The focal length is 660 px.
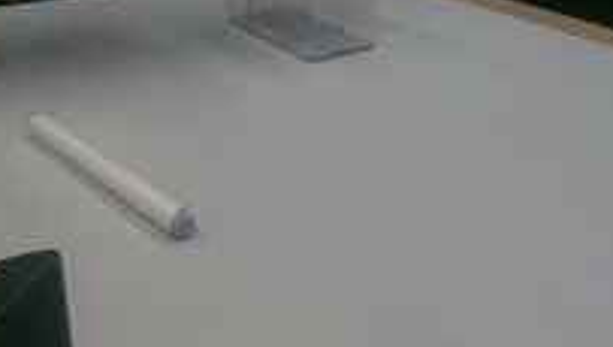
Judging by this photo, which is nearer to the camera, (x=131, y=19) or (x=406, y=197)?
(x=406, y=197)

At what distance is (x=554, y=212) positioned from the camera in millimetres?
295

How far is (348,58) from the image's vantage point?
472 millimetres

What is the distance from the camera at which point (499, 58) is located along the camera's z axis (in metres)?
0.467

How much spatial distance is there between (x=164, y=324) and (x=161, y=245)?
0.049 meters

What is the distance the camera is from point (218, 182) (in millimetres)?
317

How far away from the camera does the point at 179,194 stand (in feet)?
1.009

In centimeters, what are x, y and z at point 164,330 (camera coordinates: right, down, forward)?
(-5.0, 5.5, 22.6)

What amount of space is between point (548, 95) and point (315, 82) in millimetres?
145

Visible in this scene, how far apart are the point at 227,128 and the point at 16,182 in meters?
0.115

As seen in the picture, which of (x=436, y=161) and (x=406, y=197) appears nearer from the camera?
(x=406, y=197)

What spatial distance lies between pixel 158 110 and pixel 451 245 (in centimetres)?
20.3

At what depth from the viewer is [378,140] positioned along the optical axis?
35.8 centimetres

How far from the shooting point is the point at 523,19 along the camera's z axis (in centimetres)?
58.9

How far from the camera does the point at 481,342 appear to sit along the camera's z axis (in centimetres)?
22.2

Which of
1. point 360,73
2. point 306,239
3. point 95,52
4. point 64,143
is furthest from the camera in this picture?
point 95,52

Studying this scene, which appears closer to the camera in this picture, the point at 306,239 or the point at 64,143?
the point at 306,239

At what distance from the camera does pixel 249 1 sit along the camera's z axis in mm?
502

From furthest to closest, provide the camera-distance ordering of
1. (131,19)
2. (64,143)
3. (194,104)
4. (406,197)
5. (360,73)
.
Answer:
(131,19), (360,73), (194,104), (64,143), (406,197)

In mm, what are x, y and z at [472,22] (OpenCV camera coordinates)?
(134, -121, 543)

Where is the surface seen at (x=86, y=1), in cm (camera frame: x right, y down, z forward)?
(-19.7, -15.2, 59.9)

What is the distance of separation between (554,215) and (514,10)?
372 mm

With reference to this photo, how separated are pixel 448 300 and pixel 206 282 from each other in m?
0.092
